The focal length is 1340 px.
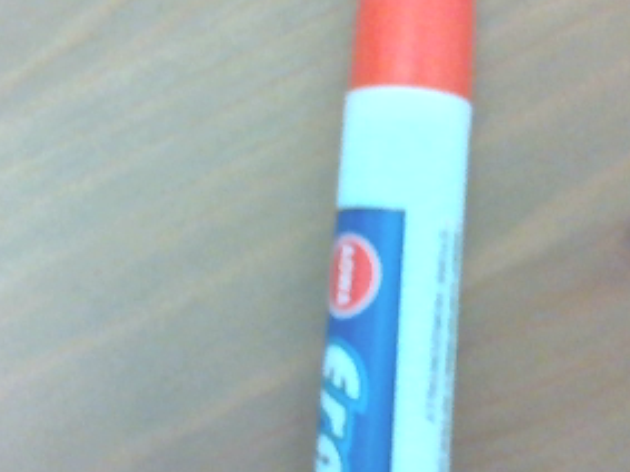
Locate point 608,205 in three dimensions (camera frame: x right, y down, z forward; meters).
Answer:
(0.037, -0.004, 0.175)

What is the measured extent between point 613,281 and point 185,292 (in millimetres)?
54

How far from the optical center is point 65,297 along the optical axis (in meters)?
0.167

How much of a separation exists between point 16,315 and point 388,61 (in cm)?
5.6

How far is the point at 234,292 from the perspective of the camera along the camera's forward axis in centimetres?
16.9

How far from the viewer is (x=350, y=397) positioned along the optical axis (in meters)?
0.156

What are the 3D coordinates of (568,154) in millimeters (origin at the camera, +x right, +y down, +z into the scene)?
(33, -10, 175)

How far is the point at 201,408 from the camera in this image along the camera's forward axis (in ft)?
0.549

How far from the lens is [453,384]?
0.161 meters

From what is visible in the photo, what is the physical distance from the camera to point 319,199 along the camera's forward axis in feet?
0.563

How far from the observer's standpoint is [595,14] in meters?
0.178

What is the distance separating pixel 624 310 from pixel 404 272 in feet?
0.109

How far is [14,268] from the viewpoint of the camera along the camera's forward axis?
0.549ft

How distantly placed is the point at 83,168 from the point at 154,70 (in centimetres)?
1.6

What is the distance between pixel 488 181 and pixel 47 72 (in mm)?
58

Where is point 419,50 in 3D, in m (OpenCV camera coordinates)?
(0.013, -0.022, 0.162)

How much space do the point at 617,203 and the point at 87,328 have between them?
0.069 m

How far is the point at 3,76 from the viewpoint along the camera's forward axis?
0.170 metres
